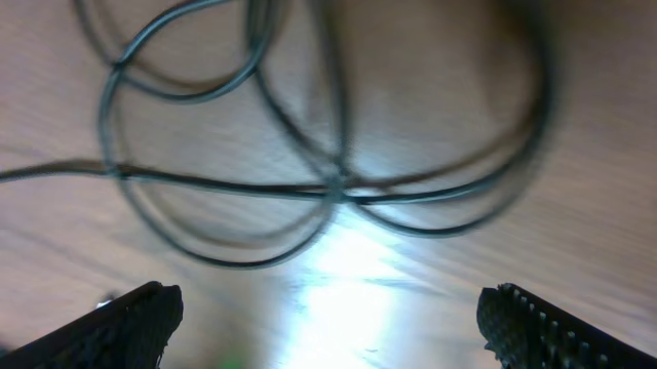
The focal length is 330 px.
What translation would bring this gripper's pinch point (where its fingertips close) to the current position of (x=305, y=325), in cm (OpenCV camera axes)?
(-1.6, 5.8, 12.1)

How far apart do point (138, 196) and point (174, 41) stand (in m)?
0.093

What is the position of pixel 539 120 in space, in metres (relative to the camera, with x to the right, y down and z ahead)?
(0.094, -0.029, 0.150)

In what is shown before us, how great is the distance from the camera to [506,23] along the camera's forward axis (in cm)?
13.7

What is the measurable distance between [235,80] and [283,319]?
0.493ft

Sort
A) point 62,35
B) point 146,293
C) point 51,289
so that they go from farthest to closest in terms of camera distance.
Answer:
point 51,289 > point 62,35 > point 146,293

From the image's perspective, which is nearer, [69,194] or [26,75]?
[26,75]

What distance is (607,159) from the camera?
152mm

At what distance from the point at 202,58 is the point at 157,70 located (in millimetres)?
26

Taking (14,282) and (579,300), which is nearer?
(579,300)

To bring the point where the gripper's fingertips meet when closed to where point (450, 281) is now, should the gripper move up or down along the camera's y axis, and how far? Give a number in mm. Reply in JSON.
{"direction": "down", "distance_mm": 21}

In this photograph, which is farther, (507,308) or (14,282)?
(14,282)

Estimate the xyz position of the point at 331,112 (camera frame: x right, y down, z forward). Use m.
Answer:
(0.000, -0.035, 0.162)

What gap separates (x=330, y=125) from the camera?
16.4cm

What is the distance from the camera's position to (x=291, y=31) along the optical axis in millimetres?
150

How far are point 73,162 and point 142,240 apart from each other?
60 millimetres

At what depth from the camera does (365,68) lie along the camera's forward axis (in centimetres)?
15.2

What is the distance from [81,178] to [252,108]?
0.120m

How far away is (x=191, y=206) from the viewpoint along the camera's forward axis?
194mm

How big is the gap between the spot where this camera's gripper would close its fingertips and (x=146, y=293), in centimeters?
4.8

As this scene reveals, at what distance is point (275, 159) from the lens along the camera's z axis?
0.175m

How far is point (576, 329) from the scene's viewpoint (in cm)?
6.8

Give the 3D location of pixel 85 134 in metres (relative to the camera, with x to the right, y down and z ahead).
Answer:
(-0.138, -0.028, 0.186)

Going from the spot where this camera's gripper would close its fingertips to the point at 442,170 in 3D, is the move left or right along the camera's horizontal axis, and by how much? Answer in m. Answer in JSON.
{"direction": "right", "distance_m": 0.056}

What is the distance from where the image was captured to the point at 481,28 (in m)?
0.139

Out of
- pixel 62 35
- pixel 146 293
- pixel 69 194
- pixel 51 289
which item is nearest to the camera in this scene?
pixel 146 293

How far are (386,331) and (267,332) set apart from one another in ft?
0.261
